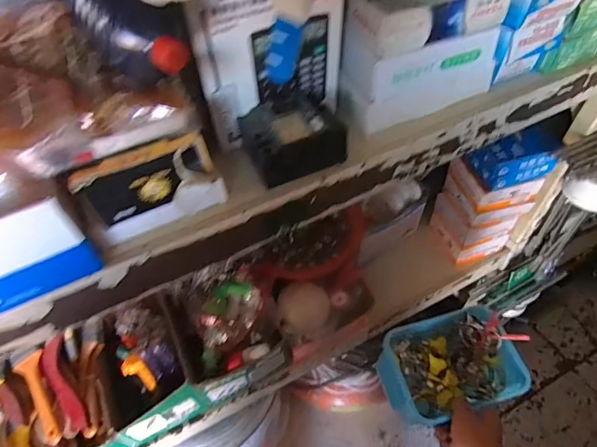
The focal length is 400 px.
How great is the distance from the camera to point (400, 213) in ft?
2.319

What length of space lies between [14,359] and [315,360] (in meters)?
0.436

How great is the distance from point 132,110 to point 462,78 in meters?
0.298

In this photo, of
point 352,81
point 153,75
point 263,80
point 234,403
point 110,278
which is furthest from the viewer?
point 234,403

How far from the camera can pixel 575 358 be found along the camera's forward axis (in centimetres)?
146.5

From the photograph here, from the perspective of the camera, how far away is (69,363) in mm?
562

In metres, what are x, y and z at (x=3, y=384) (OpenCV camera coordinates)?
(-0.397, 0.217, 0.541)

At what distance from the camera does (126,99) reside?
0.232 metres

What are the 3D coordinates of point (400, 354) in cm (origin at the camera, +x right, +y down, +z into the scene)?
(13.7, 17.6, 53.9)

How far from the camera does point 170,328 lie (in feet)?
1.859

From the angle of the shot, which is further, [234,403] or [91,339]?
[234,403]

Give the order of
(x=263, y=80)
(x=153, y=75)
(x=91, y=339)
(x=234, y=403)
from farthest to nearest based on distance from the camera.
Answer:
(x=234, y=403) > (x=91, y=339) > (x=263, y=80) > (x=153, y=75)

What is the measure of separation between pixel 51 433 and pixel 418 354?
0.493 metres

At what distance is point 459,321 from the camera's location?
1.835ft

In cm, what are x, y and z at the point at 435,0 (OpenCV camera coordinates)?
(10.7, -17.5, 31.8)

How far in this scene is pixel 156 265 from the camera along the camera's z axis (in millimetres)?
325

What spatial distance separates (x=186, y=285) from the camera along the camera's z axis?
0.607m

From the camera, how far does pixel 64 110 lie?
0.227 meters

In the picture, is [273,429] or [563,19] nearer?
[563,19]

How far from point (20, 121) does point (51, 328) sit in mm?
171

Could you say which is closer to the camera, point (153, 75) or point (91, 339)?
point (153, 75)

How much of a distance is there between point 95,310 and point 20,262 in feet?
0.257

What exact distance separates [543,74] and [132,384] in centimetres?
67.0
